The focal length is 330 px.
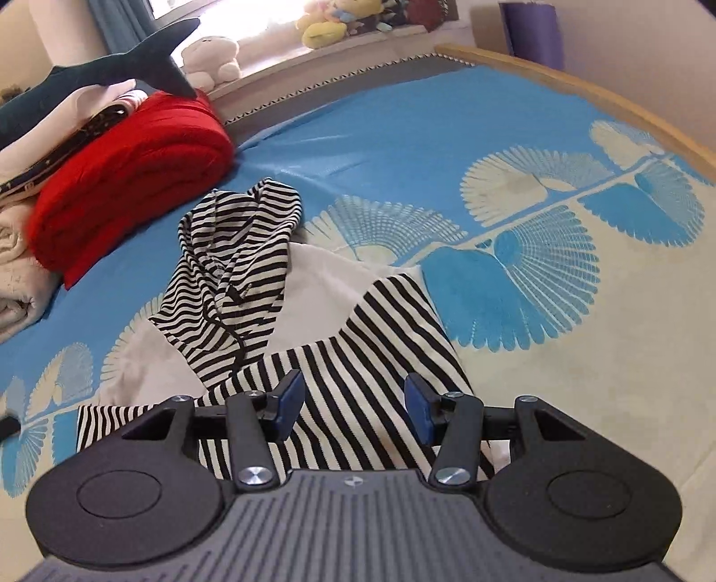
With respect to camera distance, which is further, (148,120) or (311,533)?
(148,120)

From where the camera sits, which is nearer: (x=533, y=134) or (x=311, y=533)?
(x=311, y=533)

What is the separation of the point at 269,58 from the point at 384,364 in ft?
4.161

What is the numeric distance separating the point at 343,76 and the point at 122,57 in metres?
0.755

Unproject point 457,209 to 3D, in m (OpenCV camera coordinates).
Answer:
(0.143, -0.124, 0.425)

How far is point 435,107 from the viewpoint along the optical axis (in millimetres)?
651

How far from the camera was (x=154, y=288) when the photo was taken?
20.44 inches

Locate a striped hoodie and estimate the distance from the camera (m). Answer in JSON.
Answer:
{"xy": [251, 268], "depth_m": 0.406}

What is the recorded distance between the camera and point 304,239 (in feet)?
1.544

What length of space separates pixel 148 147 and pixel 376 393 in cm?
65.5

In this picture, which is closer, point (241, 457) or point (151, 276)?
point (241, 457)

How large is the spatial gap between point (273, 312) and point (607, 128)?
71.3cm

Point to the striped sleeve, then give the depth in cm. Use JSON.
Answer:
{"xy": [358, 358], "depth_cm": 31.3}

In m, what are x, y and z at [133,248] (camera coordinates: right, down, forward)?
(-0.498, -0.121, 0.645)

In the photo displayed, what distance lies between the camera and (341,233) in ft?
1.502

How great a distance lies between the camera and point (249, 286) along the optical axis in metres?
0.389

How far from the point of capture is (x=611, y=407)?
217 mm

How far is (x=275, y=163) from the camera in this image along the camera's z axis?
66.9 centimetres

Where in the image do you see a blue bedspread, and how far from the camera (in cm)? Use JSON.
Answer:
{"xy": [403, 125], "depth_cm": 62.7}

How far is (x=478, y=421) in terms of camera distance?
7.9cm
